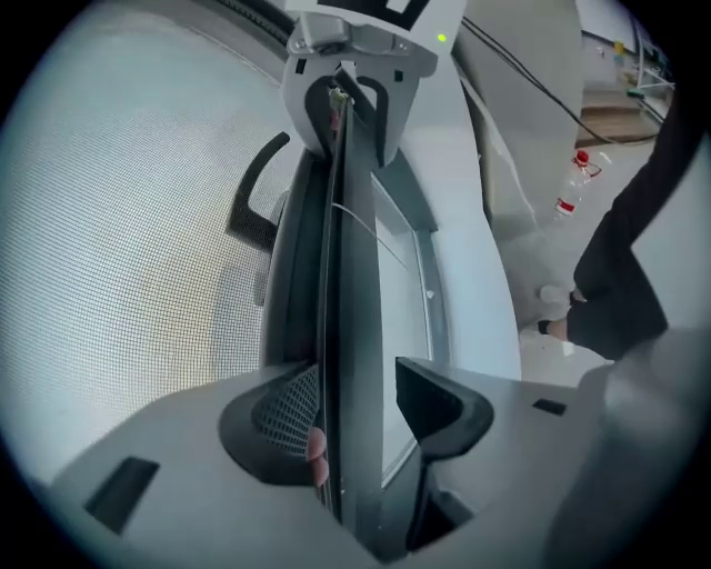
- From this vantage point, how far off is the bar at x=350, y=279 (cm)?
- 12 cm
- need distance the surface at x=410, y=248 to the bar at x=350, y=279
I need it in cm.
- 72 cm
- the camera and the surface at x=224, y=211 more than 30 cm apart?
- Nope
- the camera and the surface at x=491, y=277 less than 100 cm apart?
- Yep
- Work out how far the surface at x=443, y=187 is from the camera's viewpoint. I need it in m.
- 0.57 m
